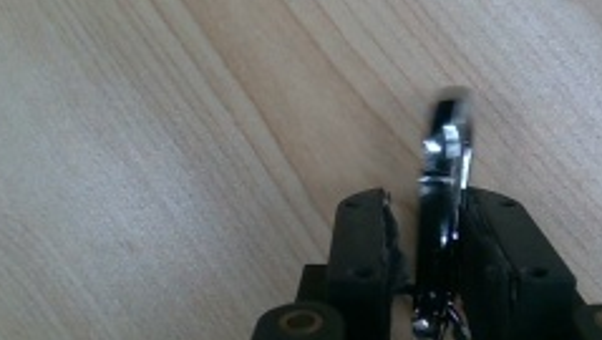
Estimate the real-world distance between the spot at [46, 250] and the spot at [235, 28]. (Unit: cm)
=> 6.6 centimetres
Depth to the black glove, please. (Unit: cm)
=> I can't find the black glove in this picture.
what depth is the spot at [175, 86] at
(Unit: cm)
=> 12.6 centimetres
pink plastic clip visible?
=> no
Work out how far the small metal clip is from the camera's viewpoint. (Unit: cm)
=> 9.8 centimetres
